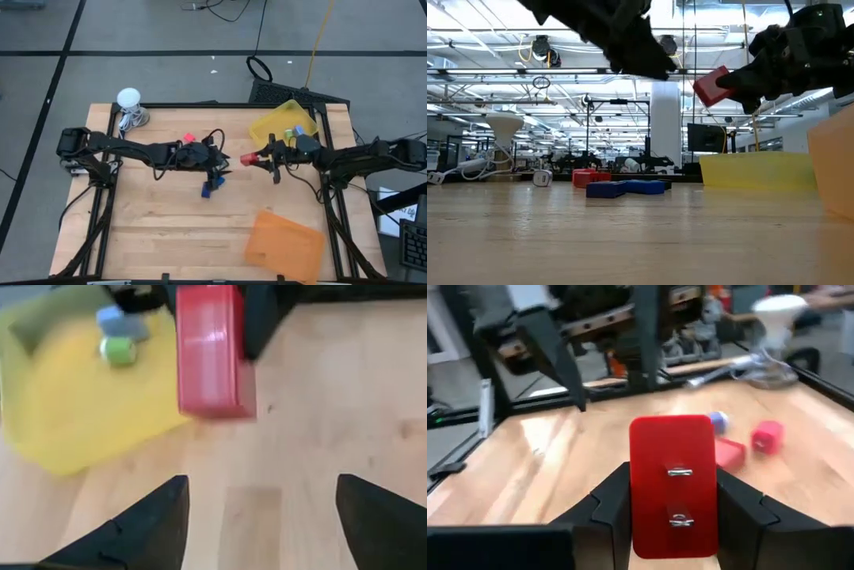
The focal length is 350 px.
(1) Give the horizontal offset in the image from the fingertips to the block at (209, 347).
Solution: left by 1.9 cm
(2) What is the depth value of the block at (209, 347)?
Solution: approx. 14.3 cm
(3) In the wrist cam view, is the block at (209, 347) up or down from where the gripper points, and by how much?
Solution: up by 3.7 cm
